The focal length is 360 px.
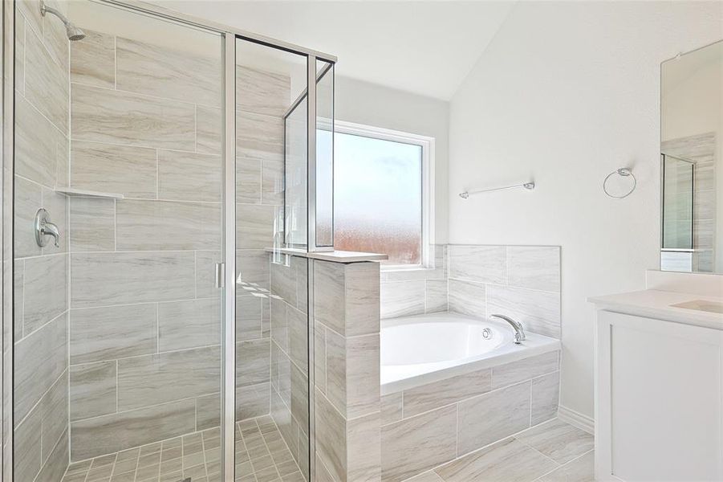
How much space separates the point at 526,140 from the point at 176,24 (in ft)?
7.04

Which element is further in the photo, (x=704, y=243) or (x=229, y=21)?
(x=229, y=21)

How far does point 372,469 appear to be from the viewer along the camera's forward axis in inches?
56.1

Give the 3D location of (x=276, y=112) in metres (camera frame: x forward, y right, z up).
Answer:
(1.56, -0.37, 0.55)

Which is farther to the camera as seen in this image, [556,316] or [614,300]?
[556,316]

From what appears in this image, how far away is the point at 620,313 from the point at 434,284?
1641mm

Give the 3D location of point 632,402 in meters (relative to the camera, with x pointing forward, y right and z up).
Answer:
(1.43, 1.07, -0.64)

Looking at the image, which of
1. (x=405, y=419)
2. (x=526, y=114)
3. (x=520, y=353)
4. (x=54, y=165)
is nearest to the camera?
(x=54, y=165)

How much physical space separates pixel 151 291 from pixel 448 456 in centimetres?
156

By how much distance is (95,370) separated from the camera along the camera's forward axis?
1394 millimetres

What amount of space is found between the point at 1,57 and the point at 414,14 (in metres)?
2.19

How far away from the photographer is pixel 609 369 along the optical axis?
1506mm

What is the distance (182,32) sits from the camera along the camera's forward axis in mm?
1393

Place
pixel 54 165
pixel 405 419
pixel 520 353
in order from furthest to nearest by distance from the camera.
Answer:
pixel 520 353
pixel 405 419
pixel 54 165

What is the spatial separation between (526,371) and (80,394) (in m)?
2.16

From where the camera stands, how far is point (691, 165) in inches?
67.6

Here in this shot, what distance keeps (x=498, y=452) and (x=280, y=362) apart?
1.24 metres

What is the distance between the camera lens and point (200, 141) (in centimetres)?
143

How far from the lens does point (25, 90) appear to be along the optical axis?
1217mm

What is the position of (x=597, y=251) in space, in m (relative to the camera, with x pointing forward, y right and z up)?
(2.08, 1.36, -0.06)

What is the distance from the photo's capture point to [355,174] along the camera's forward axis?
9.16 feet

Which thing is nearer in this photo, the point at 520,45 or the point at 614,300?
the point at 614,300

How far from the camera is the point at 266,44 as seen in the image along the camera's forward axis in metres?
1.51
